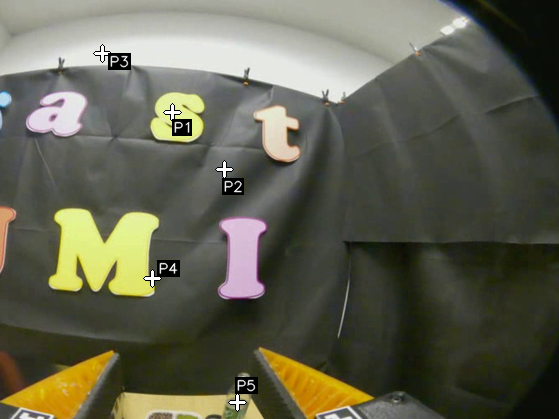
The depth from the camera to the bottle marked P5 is 47 centimetres.
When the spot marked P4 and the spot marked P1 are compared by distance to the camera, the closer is the spot marked P4.
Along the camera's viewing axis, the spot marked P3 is 81 centimetres out.
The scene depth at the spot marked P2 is 92 centimetres.
